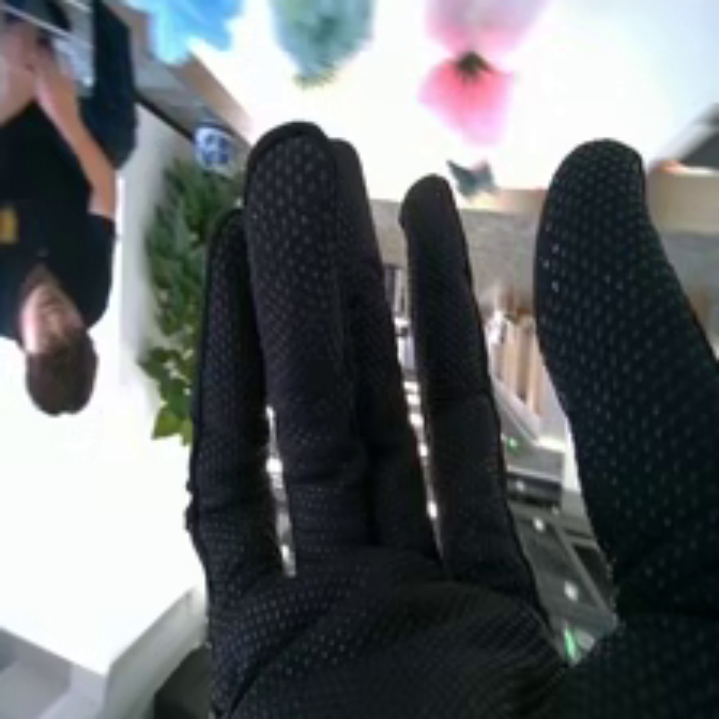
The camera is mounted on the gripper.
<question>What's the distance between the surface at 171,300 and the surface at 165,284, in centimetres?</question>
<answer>9.3 cm</answer>
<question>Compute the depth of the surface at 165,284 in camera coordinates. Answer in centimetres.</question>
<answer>295.4 cm</answer>
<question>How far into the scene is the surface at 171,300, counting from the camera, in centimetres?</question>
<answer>295.0 cm</answer>
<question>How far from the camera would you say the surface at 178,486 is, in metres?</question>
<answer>3.186 m</answer>
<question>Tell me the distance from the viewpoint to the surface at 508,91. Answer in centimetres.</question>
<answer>19.4 cm</answer>
